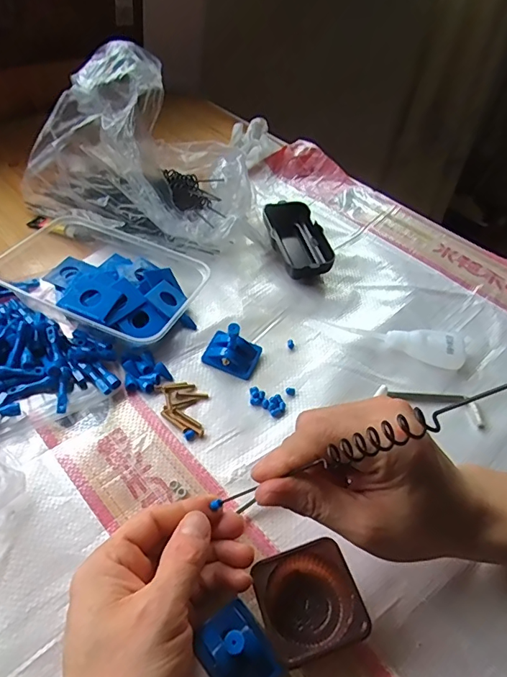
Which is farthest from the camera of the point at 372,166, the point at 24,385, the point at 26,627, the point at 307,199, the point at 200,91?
the point at 372,166

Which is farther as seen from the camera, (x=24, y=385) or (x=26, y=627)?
(x=24, y=385)

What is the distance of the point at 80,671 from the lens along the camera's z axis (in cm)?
19.9

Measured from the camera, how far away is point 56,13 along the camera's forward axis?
64.3 cm

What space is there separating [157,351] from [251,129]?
0.384 metres

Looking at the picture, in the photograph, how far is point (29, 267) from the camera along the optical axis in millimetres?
474

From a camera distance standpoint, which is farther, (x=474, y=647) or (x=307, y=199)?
(x=307, y=199)

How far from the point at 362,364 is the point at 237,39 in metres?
1.190

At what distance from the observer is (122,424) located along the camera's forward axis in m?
0.354

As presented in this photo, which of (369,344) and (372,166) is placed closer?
(369,344)

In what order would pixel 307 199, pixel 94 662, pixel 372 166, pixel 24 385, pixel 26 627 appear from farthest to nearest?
pixel 372 166 → pixel 307 199 → pixel 24 385 → pixel 26 627 → pixel 94 662

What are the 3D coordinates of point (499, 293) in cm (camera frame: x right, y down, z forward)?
(25.3, -4.6, 48.1)

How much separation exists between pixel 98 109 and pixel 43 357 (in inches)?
10.41

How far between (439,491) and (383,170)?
156.4 centimetres

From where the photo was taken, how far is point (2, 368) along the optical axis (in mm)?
361

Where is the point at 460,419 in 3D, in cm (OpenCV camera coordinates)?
(16.4, 6.4, 37.2)

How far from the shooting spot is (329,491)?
242 millimetres

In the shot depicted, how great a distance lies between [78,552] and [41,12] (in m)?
0.694

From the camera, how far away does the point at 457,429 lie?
0.367 meters

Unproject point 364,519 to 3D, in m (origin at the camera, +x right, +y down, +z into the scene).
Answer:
(0.056, 0.091, 0.236)

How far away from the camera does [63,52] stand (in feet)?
2.219

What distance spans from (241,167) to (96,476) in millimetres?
326

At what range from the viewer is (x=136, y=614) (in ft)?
0.681
